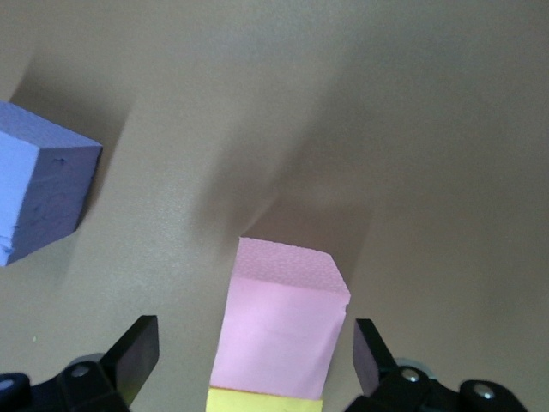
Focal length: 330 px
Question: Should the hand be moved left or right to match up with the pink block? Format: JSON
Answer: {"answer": "right"}

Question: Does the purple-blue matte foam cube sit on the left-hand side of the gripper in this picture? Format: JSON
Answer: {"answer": true}

